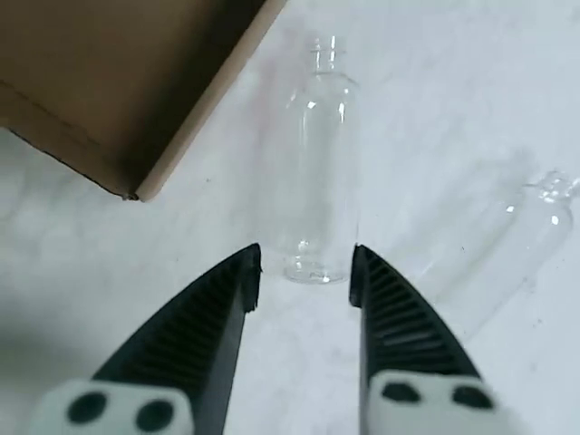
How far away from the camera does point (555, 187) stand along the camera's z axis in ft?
0.81

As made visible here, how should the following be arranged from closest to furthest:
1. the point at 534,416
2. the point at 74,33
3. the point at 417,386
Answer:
the point at 417,386
the point at 74,33
the point at 534,416

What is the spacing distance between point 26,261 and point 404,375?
20.1 centimetres

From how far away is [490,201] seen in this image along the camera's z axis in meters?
0.24

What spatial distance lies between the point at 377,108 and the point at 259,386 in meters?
0.17

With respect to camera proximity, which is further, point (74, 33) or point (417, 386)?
point (74, 33)

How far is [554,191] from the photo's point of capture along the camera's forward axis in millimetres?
247

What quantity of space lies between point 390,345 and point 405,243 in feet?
0.50

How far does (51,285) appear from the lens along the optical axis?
21.0 cm

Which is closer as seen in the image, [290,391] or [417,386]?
[417,386]

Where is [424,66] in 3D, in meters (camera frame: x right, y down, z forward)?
(0.069, -0.083, 0.224)

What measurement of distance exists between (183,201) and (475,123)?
6.63 inches

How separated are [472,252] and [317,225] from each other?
0.317 feet

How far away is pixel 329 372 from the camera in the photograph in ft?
0.79

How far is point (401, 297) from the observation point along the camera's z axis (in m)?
0.11

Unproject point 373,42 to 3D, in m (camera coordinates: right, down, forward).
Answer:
(0.040, -0.093, 0.218)

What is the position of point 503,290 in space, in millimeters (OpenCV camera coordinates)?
(126, 45, 252)

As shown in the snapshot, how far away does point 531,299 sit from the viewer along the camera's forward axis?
0.843 feet

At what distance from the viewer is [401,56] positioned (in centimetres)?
22.1

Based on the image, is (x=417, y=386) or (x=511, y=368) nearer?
(x=417, y=386)

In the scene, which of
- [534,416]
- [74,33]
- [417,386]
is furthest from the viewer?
[534,416]

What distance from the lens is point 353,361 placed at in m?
0.24
